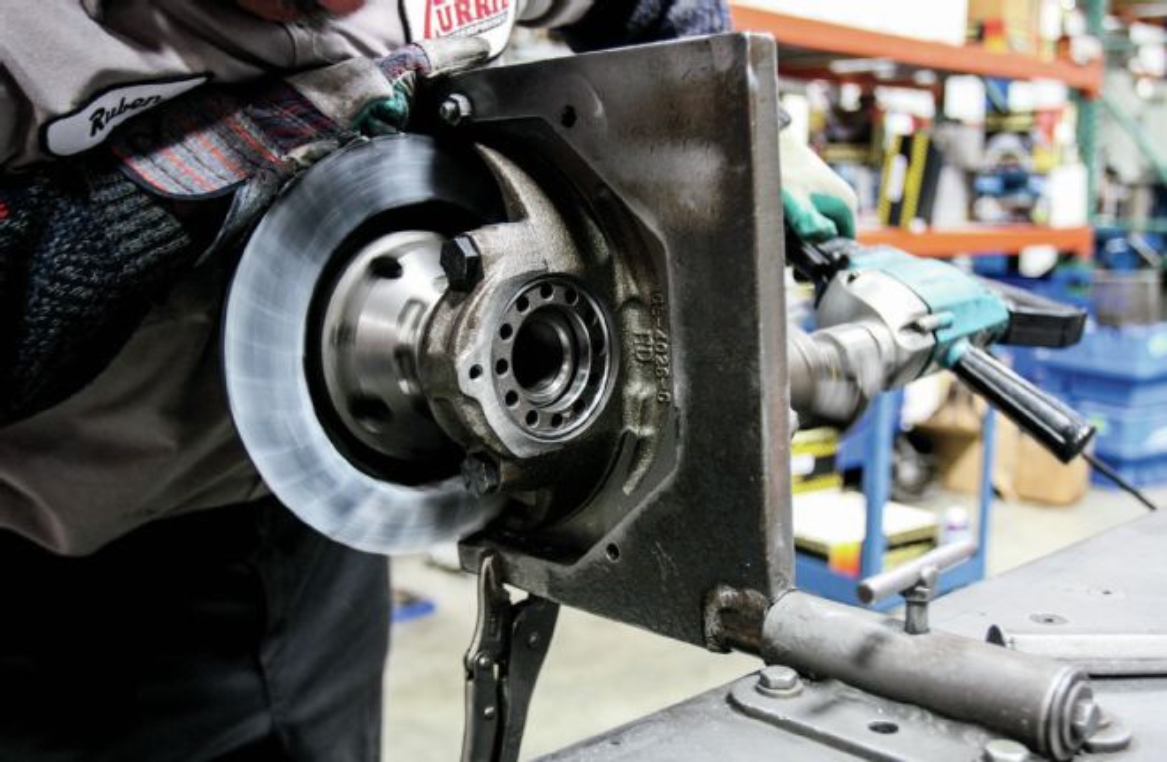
(1) Determine the length of the metal plate with holes near (x=690, y=333).
Solution: Somewhere around 38.5 cm.
(2) gripper aperture needed for the metal rod near (x=915, y=571)?
Solution: Approximately 1.3 cm.
